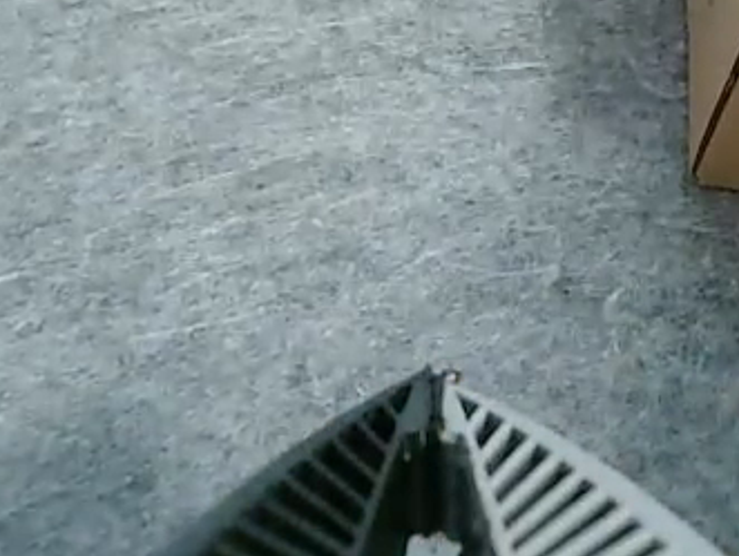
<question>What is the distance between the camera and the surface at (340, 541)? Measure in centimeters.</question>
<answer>Close to 10.4 cm.</answer>
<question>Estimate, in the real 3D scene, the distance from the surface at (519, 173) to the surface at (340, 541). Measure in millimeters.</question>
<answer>Best guess: 145 mm.</answer>
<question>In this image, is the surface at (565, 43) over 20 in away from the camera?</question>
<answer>No</answer>
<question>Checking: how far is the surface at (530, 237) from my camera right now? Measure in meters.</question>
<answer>Roughly 0.224 m from the viewpoint.</answer>
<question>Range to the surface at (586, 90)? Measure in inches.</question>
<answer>Depth: 9.8 in.</answer>
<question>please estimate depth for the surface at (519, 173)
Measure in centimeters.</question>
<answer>It's roughly 23.4 cm from the lens.</answer>
